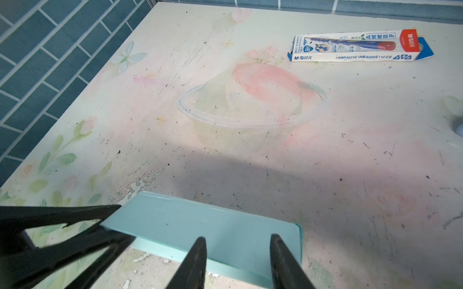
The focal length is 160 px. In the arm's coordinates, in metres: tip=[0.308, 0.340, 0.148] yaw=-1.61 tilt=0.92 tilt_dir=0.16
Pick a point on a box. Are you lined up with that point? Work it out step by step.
Box: pixel (393, 45)
Where the gripper would land if it went straight down: (239, 242)
Error right in the picture ≈ 0.229 m
Error up in the picture ≈ 0.256 m
Picture right, in the arm's axes = (cos(yaw), sin(yaw)) = (cos(-1.61), sin(-1.61)) = (-0.039, -0.999)
Picture up, in the arm's axes = (-sin(yaw), cos(yaw)) = (0.999, -0.039)
Move = error right * picture right + error up * picture up = 0.229 * (-0.039, -0.999) + 0.256 * (0.999, -0.039) = (0.247, -0.239) m
Target = tip + move = (0.308, 0.340) + (0.247, -0.239) = (0.555, 0.101) m
Length of the move = sqrt(0.247^2 + (-0.239)^2) = 0.344 m
Lined up (within 0.02 m)? 0.344 >= 0.02, so no
